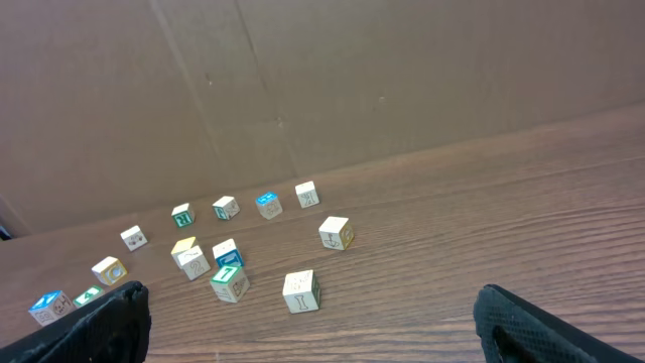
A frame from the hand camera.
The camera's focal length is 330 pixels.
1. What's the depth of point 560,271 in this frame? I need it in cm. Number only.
29.3
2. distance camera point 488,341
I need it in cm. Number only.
8.9
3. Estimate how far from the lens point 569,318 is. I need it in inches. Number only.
10.0
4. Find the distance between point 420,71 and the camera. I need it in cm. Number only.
55.1
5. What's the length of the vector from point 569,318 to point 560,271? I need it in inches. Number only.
2.0
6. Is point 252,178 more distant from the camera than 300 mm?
Yes
